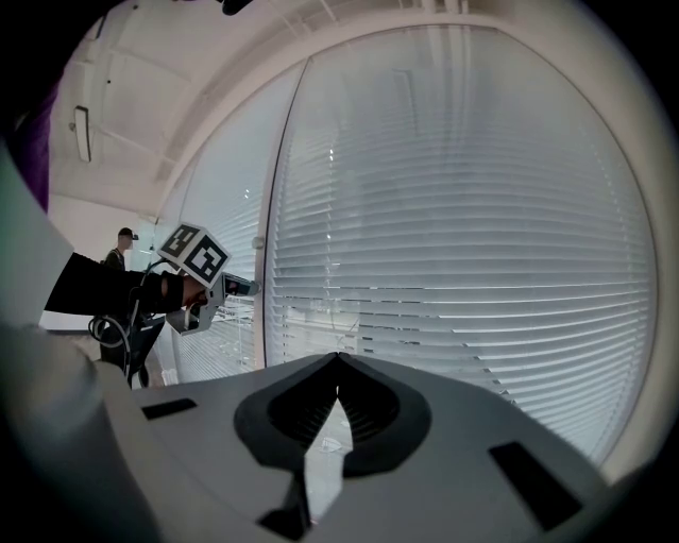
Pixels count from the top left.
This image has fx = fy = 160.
Input: distance camera the spot at pixel (442, 359)
I need it in mm.
Output: 212 mm
Input: Give me the range from the camera to the spot at pixel (304, 128). I need it in mm.
Output: 384 mm
Input: Estimate the camera's range to the spot at pixel (353, 327). I need it in mm.
Output: 280 mm
Input: Any idea how far the spot at pixel (462, 314) is from the spot at pixel (273, 346) in mm?
Output: 396 mm
Input: In this image, is the spot at pixel (273, 346) over 700 mm away from the camera? (Y/N)
Output: N
Input: Tell me the distance from the viewpoint to the spot at pixel (473, 372). I need it in mm.
Output: 188 mm
Input: what is distance between the spot at pixel (353, 327) and the spot at pixel (464, 286)
I need it in mm.
Output: 198 mm
Input: What depth would a depth sensor at the camera report for the spot at pixel (462, 314) in mm?
Output: 207 mm
